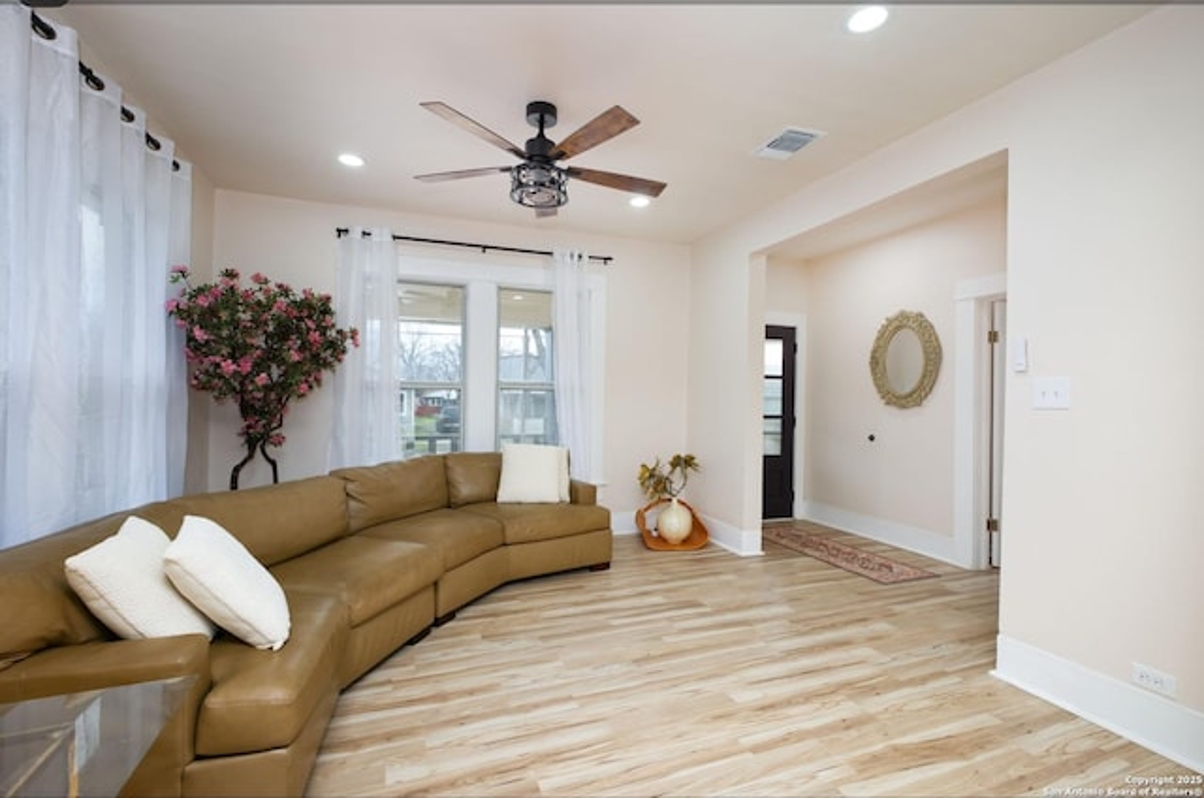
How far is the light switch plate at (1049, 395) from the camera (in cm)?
227.0
